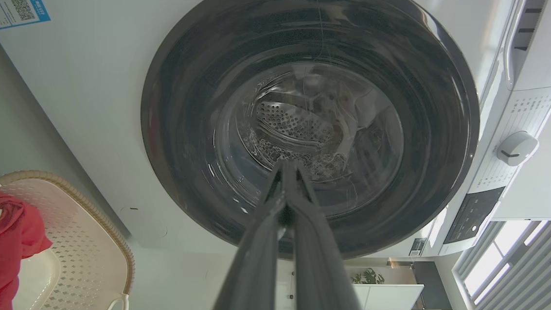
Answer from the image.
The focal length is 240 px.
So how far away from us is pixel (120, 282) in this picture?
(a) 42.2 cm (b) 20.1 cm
a
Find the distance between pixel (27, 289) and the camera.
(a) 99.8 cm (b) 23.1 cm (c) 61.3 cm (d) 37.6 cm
d
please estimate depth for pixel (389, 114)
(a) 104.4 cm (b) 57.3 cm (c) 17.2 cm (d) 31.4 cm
d
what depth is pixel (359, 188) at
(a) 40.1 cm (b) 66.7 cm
a
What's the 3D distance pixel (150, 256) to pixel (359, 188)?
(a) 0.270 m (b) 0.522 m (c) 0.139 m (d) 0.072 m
b
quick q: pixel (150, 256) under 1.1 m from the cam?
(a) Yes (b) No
a
